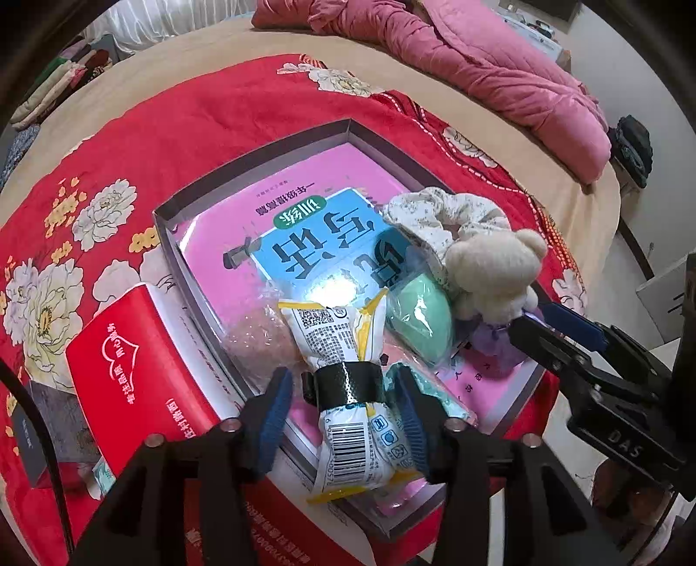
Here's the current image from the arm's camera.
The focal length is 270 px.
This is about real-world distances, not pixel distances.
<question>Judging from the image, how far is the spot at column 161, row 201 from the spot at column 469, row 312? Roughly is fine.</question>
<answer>Around 12 inches</answer>
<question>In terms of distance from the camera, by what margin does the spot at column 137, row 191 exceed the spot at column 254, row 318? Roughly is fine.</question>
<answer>Around 3 inches</answer>
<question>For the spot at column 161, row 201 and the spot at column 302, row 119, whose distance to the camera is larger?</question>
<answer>The spot at column 302, row 119</answer>
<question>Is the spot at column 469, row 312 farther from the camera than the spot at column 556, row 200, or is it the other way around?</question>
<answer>The spot at column 556, row 200</answer>
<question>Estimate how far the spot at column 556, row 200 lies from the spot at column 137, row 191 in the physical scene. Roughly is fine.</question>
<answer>Around 23 inches</answer>
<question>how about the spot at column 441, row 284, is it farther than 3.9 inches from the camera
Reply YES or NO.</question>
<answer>YES</answer>
